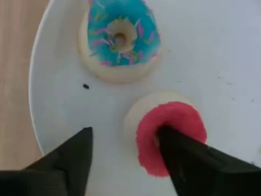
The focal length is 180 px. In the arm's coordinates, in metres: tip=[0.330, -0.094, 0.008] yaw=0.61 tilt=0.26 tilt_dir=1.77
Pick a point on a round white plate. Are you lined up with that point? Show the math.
Round white plate: at (237, 60)
Going straight down, the gripper lands at: (123, 129)
Offset right in the image ≈ 0.074 m
Offset up in the image ≈ 0.043 m
Image right, in the arm's axes = (cos(yaw), sin(yaw)) = (cos(0.61), sin(0.61)) = (0.820, 0.573)
Image up, in the arm's axes = (-sin(yaw), cos(yaw)) = (-0.573, 0.820)
Move = offset right × image right + offset up × image up = 0.074 × (0.820, 0.573) + 0.043 × (-0.573, 0.820) = (0.036, 0.078) m
Target = tip + move = (0.330, -0.094) + (0.036, 0.078) = (0.366, -0.016) m
Distance to move = √(0.036² + 0.078²) = 0.086 m
Lined up (within 0.02 m)? 0.086 ≥ 0.02, so no
